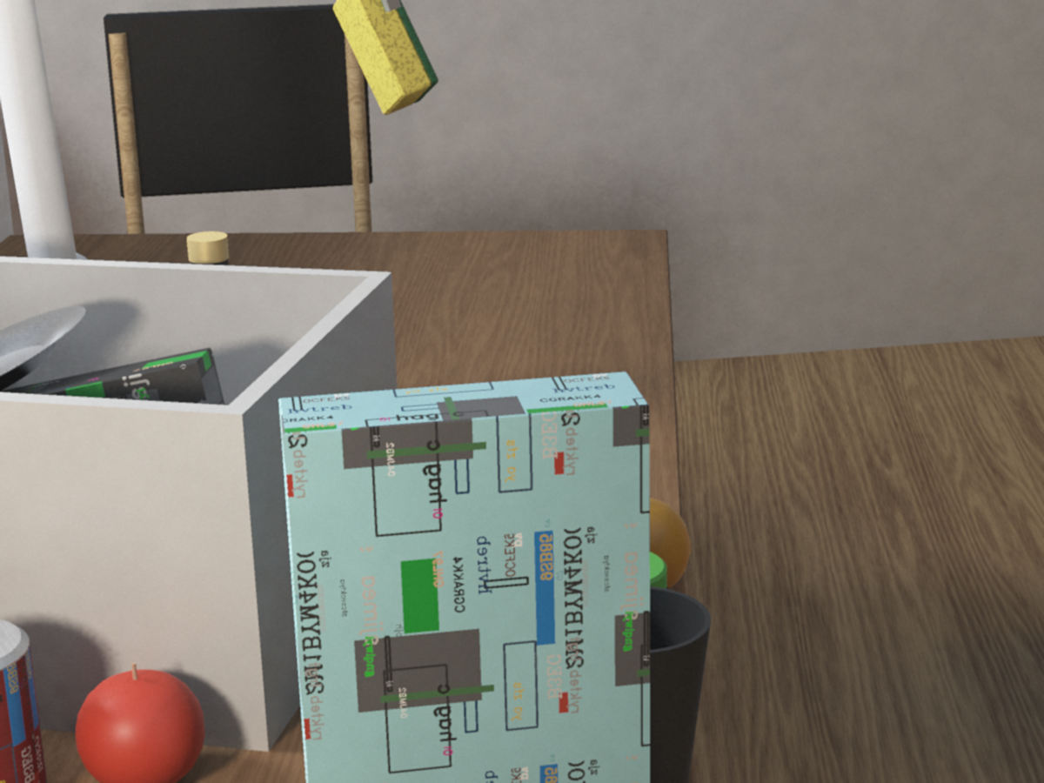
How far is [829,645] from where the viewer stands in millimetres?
2722

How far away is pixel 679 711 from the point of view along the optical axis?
1045mm

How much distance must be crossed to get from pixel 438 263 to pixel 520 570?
1.280 metres

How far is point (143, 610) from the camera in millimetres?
1131

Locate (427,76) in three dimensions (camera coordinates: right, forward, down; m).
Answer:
(-0.075, 1.484, -0.250)

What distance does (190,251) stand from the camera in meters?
1.407

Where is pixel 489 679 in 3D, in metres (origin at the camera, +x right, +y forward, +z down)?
(-0.017, 0.951, 0.146)

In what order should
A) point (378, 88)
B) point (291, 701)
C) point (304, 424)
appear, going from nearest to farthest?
1. point (304, 424)
2. point (291, 701)
3. point (378, 88)

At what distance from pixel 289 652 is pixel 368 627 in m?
0.257

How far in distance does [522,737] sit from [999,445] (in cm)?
264.5

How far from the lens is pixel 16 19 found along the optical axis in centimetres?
152.3

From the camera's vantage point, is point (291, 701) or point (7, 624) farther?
point (291, 701)

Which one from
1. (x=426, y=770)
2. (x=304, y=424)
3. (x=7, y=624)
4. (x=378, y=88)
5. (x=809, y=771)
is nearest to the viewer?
(x=304, y=424)

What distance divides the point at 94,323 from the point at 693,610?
0.558 m

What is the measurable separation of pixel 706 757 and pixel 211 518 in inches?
57.43

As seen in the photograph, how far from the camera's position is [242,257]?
2231 millimetres

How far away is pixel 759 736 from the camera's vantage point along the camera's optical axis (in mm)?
2484

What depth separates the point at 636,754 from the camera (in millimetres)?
980

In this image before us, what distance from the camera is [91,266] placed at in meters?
1.385

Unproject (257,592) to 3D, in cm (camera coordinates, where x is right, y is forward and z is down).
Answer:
(-15.7, 111.3, 12.0)

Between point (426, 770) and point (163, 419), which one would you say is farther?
point (163, 419)

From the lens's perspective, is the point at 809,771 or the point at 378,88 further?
the point at 809,771

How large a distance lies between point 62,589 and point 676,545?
42.3 centimetres
